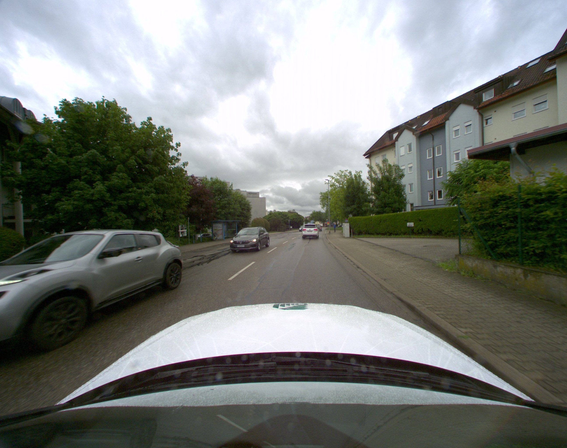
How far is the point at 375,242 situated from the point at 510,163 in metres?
8.27

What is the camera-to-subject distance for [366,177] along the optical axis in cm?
2684

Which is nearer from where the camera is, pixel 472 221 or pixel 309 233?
pixel 472 221

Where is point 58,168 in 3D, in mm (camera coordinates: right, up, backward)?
(-9936, 2324, -9223)

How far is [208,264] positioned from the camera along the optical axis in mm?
9056

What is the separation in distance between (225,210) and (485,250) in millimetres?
24959

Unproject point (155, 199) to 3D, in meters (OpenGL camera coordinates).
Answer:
(-7.76, 1.33, -12.48)

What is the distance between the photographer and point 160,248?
5.04m

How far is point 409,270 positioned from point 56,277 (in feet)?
25.4

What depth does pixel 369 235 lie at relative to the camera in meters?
20.2

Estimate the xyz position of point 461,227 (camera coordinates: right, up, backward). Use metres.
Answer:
(4.91, -0.13, -6.00)

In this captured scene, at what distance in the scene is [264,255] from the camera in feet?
36.2

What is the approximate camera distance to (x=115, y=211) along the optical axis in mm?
10651

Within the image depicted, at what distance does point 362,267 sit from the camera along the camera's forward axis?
23.9 ft

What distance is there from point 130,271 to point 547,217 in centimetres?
770

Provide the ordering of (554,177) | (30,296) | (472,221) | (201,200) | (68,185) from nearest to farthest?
(30,296) → (554,177) → (472,221) → (68,185) → (201,200)

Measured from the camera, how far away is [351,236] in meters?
22.7

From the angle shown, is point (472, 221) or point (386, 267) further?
point (386, 267)

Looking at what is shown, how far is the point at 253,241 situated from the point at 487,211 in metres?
10.6

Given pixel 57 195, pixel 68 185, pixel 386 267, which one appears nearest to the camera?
pixel 386 267

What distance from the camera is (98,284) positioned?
3.58 m

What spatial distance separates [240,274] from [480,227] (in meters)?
6.79

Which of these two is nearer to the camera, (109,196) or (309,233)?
(109,196)
